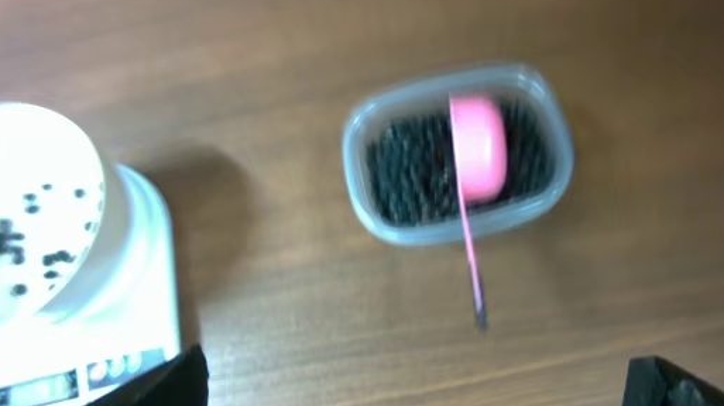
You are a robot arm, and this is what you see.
| the scale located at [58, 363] distance (gripper tips) (centimeters) | 40.1 |
| the scoop located at [479, 138] L-R distance from jaws (centimeters; positive means right) | +3.5 |
| remaining gripper advance to the scoop located at [479, 138] (centimeters) | 22.0 |
